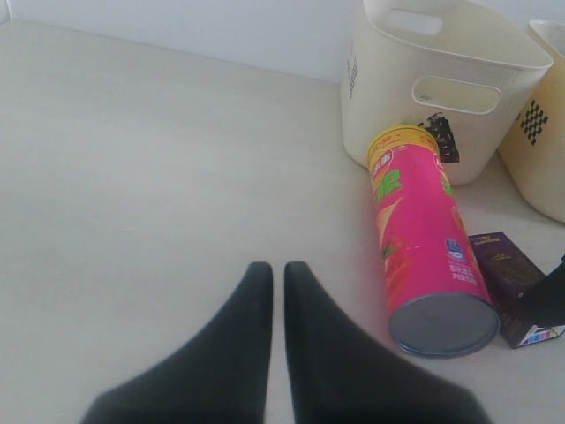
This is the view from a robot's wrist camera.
Q: Can you tell how far the spot at pixel <232, 46> is from the camera? Use a full sentence.
A: Seen from the camera, the spot at pixel <232, 46> lies at a depth of 25.4 in.
Q: Determine whether the spot at pixel <493, 102> is located at a distance greater than 30 in from the camera. (yes/no)
A: no
Q: Give me the range from the camera to the spot at pixel <372, 245>. Use a full sentence.
A: The z-distance from the camera to the spot at pixel <372, 245> is 15.2 in.
Q: Which is closest to the camera between the spot at pixel <420, 351> and the spot at pixel <525, 97>? Use a full sentence.
A: Of the spot at pixel <420, 351> and the spot at pixel <525, 97>, the shallower in depth is the spot at pixel <420, 351>.
Q: Estimate the camera's range to the spot at pixel <365, 109>. Use a full sentence.
A: From the viewpoint of this photo, the spot at pixel <365, 109> is 17.5 in away.
Q: Find the distance between the spot at pixel <476, 250> and the camera. Use a full sentence.
A: From the viewpoint of this photo, the spot at pixel <476, 250> is 13.5 in away.
Q: In the actual world, the spot at pixel <232, 46> is how far from the spot at pixel <525, 97>? Use a full sentence.
A: The actual distance between the spot at pixel <232, 46> and the spot at pixel <525, 97> is close to 15.8 in.
